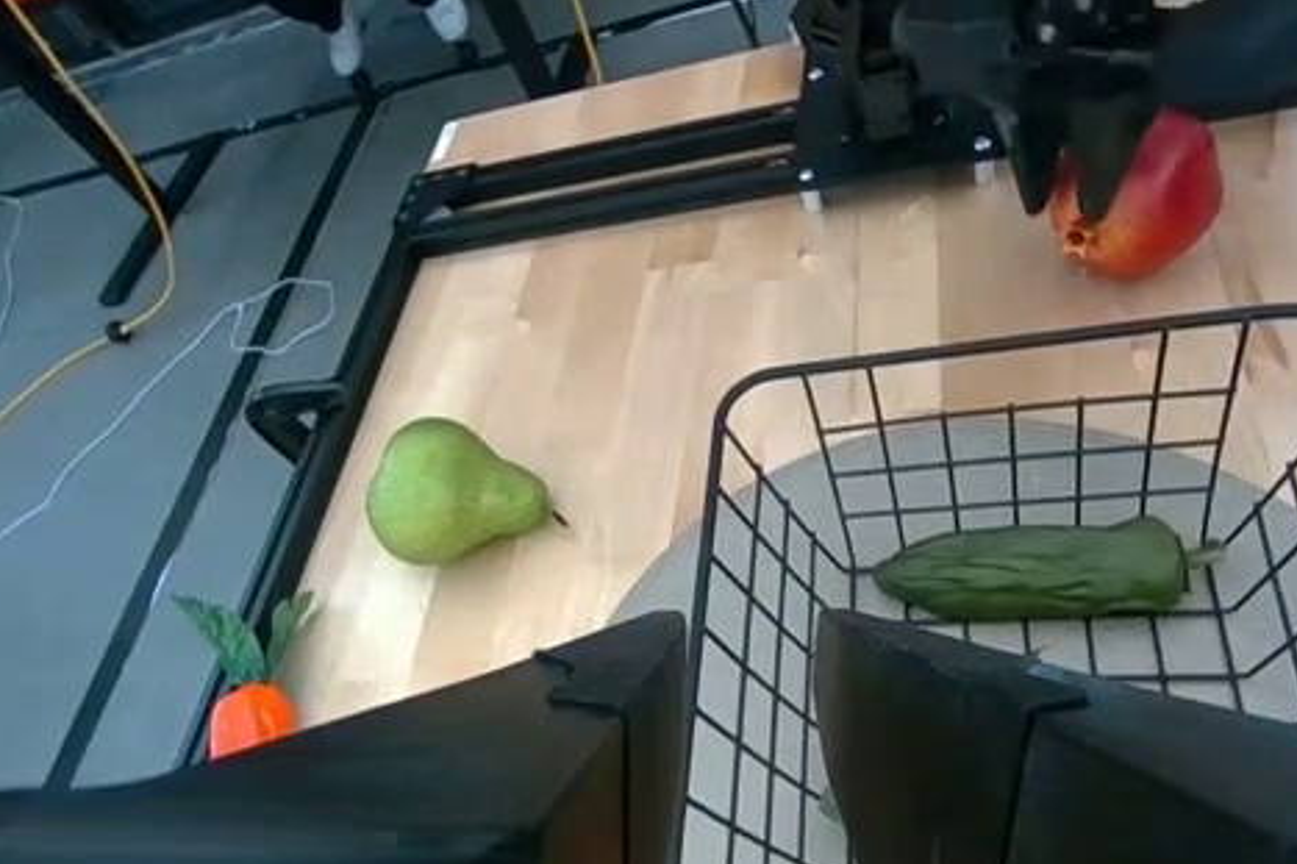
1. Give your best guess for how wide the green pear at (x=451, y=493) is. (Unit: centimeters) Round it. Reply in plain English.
The true width of the green pear at (x=451, y=493) is 9 cm.
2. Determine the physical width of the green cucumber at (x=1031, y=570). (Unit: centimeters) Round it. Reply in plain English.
Measured across, the green cucumber at (x=1031, y=570) comes to 4 cm.
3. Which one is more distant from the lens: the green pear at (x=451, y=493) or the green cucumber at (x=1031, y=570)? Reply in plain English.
Seen from the camera, of the green pear at (x=451, y=493) and the green cucumber at (x=1031, y=570) the further one is the green pear.
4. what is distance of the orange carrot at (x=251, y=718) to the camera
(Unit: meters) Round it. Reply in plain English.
Relative to the camera, the orange carrot at (x=251, y=718) sits at a depth of 0.50 m.
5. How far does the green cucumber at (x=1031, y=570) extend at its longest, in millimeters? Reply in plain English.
Along its longest axis, the green cucumber at (x=1031, y=570) measures 143 mm.
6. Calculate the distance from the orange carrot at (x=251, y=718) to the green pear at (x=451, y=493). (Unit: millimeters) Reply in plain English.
Going straight from the orange carrot at (x=251, y=718) to the green pear at (x=451, y=493) covers 167 mm.
